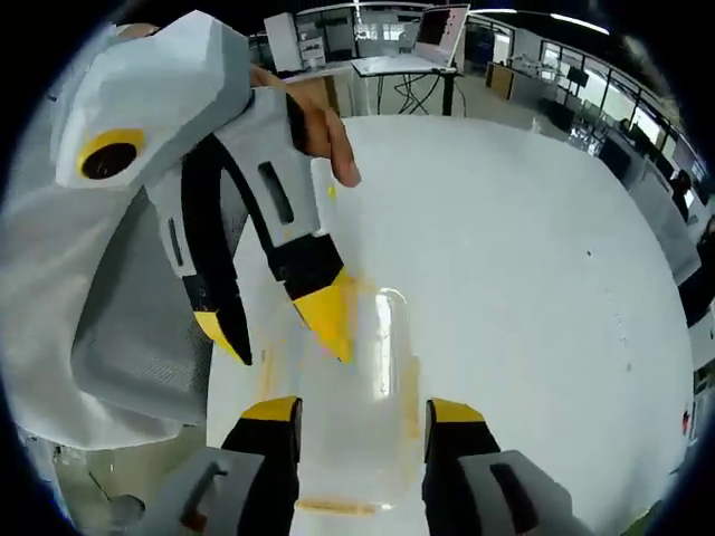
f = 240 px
The depth of the point at (x=241, y=170) is 75 mm.
The depth of the point at (x=390, y=410) is 202 mm.
The depth of the point at (x=472, y=166) is 370 mm.
The depth of the point at (x=228, y=147) is 72 mm.
The depth of the point at (x=455, y=340) is 229 mm.
The depth of the point at (x=308, y=192) is 79 mm.
As far as I can tell, the point at (x=371, y=377) is 220 mm from the camera.
